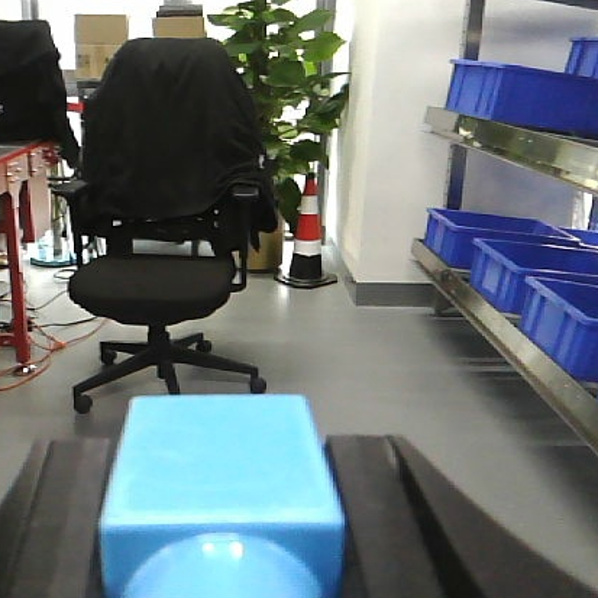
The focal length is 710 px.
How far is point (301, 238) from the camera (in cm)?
334.5
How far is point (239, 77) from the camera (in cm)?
230.3
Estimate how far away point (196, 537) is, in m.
0.082
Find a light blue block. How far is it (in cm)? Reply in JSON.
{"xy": [223, 520], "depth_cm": 8.3}
